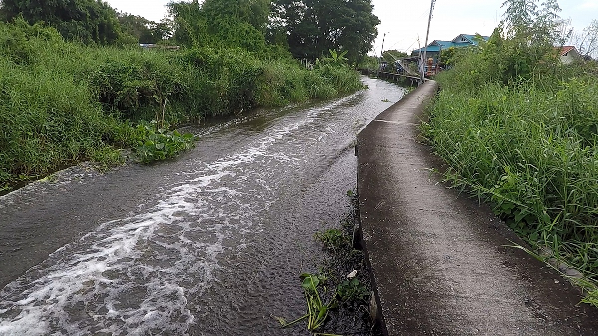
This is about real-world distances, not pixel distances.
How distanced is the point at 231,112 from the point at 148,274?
27.3 ft

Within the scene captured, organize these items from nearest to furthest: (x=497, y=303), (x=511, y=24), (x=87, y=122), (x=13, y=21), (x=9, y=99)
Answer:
(x=497, y=303), (x=9, y=99), (x=87, y=122), (x=511, y=24), (x=13, y=21)

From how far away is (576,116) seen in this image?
3.73 meters

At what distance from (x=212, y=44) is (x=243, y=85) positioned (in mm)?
6459

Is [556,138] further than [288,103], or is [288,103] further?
[288,103]

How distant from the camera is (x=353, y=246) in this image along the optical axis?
141 inches

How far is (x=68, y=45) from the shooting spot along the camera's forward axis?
9.12 metres

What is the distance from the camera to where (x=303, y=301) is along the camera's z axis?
9.14 ft

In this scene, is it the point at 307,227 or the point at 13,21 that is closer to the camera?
the point at 307,227

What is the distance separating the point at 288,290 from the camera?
9.54 ft

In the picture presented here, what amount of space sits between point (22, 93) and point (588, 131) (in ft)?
25.2

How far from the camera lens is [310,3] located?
33.0 meters

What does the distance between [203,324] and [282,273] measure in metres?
0.87

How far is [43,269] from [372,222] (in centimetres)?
291

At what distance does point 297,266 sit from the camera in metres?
3.27

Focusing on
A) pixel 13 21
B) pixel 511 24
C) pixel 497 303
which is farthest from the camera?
pixel 13 21

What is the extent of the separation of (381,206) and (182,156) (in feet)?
14.4

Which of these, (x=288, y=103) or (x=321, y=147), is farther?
(x=288, y=103)

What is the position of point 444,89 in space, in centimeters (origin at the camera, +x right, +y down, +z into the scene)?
(452, -245, 1043)

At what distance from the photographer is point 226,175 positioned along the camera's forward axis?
17.8 feet

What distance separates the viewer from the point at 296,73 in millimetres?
15984

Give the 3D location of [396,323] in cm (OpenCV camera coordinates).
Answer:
(51, 82, 176)

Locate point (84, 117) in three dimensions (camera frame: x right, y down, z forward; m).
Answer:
(-3.86, -0.91, 6.03)
